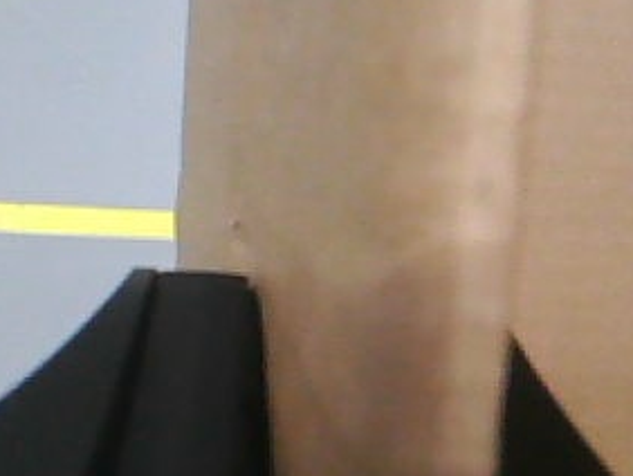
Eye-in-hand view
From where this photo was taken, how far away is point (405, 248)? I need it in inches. 3.1 in
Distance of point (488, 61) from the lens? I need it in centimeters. 7.6 cm
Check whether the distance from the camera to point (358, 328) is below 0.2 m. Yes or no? yes
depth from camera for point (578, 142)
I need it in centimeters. 31.5 cm
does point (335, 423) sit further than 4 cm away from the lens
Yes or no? yes
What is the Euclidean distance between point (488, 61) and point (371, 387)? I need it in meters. 0.024 m
